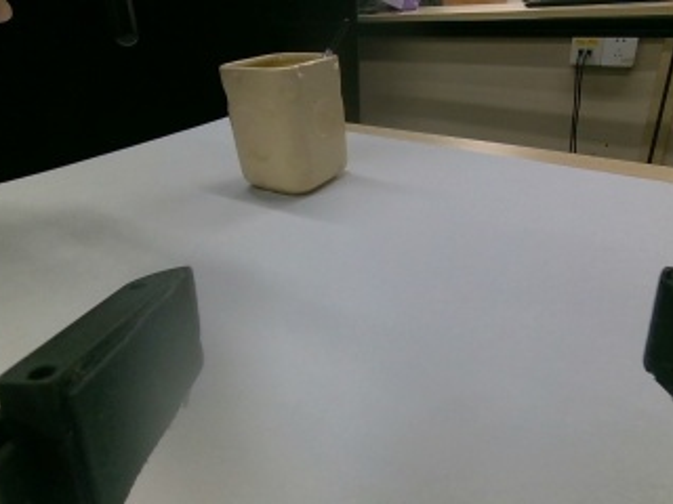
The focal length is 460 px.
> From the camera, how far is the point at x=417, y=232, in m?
about 0.327 m
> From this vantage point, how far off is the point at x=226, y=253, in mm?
about 334 mm
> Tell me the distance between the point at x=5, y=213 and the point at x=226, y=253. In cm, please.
about 25.7 cm
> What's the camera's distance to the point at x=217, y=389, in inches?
about 8.6 in
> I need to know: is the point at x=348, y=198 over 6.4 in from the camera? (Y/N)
Y
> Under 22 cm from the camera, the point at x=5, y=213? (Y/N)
N
